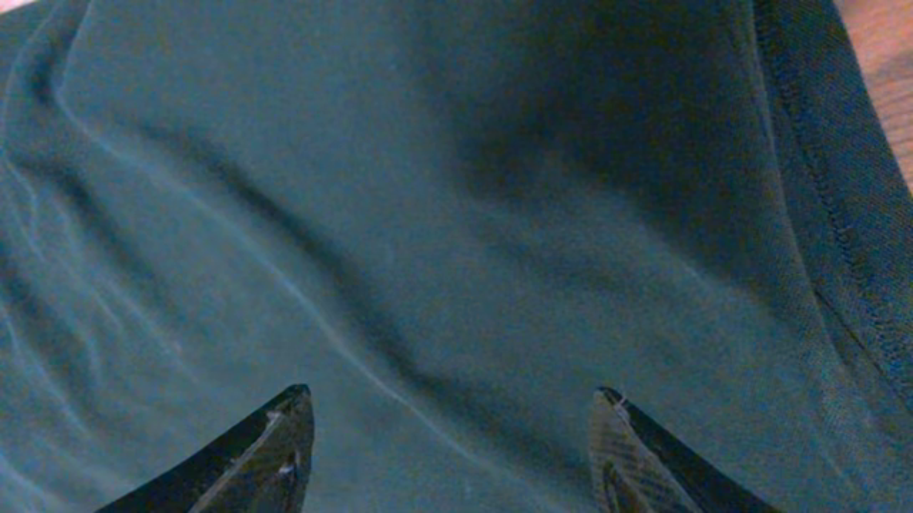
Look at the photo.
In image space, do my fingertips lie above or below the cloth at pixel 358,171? In the frame, the fingertips are below the cloth at pixel 358,171.
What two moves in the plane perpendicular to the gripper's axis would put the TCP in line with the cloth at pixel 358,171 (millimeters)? It's 38 mm left and 24 mm up in the gripper's frame.
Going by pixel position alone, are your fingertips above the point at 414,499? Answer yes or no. Yes.
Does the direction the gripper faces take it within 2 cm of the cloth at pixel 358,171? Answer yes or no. No
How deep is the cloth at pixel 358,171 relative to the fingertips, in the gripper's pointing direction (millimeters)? Around 109 mm forward.
